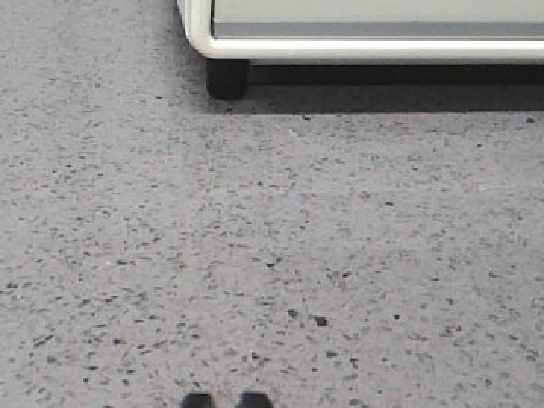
Along the viewing direction, how far away is pixel <162, 261>?
=> about 0.222 metres
Along the viewing direction, how far away is pixel <470, 310>?
=> about 0.210 metres
Along the viewing direction, how far away is pixel <78, 264>?
=> about 0.219 metres
Along the viewing direction, how far away is pixel <81, 202>?
=> about 0.247 metres
Along the viewing direction, how far away is pixel <335, 270>?
=> about 0.222 metres
Along the viewing direction, how far away is pixel <121, 114>?
=> about 0.304 metres
